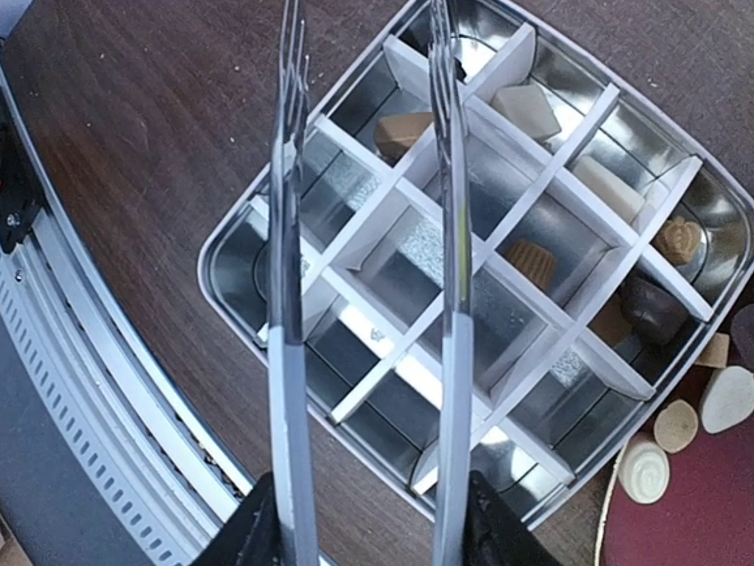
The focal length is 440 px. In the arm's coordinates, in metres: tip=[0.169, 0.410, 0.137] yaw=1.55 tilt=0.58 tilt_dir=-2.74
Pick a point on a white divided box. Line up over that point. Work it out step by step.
White divided box: at (543, 187)
Spot straight below the gripper: (434, 391)
Gap right in the picture ≈ 0.049 m
Gap up in the picture ≈ 0.085 m
Picture right, in the arm's axes = (cos(yaw), sin(yaw)) = (cos(1.55), sin(1.55)) = (0.021, 1.000)
Picture up, in the arm's axes = (-sin(yaw), cos(yaw)) = (-1.000, 0.021)
Move = gap right × picture right + gap up × picture up = 0.049 × (0.021, 1.000) + 0.085 × (-1.000, 0.021) = (-0.084, 0.051) m
New position = tip + move = (0.169, 0.410) + (-0.084, 0.051) = (0.085, 0.461) m
Distance to move = √((-0.084)² + 0.051²) = 0.098 m
Lined up already (within 0.02 m)? 0.098 ≥ 0.02, so no
